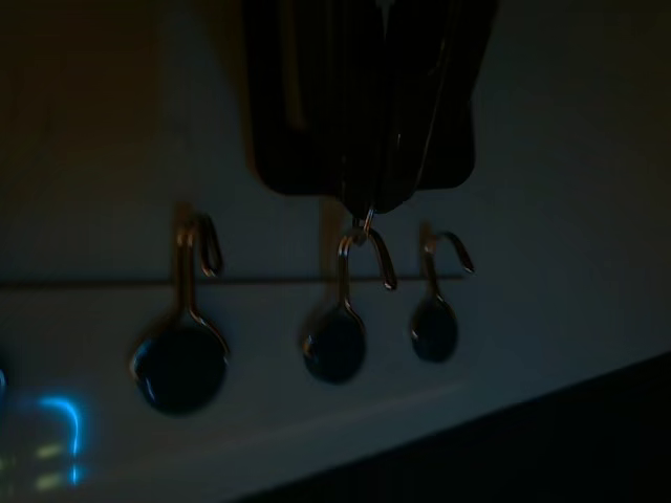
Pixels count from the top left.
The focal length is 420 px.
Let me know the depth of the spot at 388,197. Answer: about 9.5 cm
